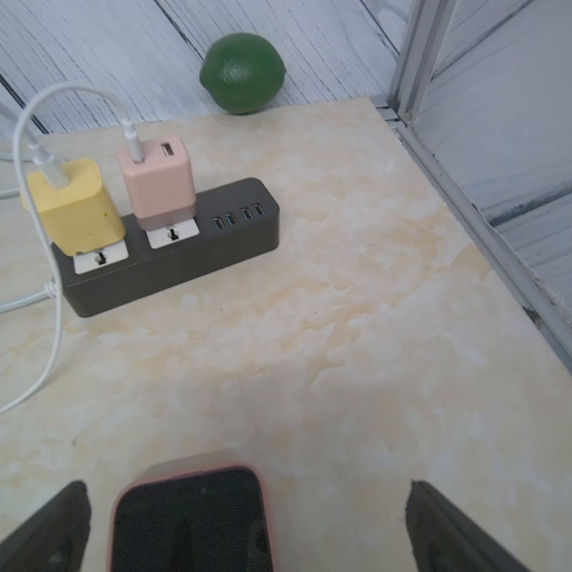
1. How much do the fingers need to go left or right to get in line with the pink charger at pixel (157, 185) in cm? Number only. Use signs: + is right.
-5.6
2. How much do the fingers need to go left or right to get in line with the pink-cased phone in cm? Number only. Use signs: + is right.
-2.8
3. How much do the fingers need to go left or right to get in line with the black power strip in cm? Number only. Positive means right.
-3.8
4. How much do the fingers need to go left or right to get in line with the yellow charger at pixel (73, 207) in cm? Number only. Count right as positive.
-9.4
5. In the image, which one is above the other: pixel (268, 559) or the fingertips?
The fingertips
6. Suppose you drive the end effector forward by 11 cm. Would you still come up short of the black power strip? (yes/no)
Yes
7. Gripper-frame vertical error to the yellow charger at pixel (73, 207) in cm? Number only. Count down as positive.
-5.4
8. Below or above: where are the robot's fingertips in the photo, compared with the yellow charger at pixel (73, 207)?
Below
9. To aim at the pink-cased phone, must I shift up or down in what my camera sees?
down
